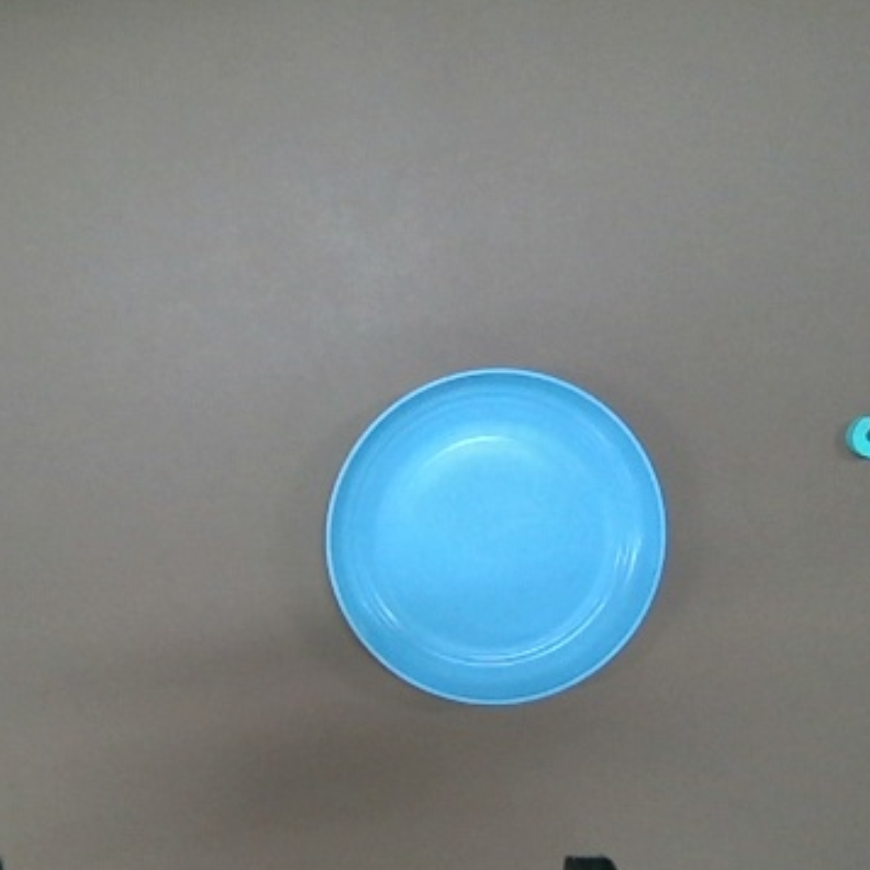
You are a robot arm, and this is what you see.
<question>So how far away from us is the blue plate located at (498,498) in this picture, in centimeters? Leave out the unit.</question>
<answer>56.5</answer>
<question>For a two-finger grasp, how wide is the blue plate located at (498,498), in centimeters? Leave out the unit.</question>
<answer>19.7</answer>
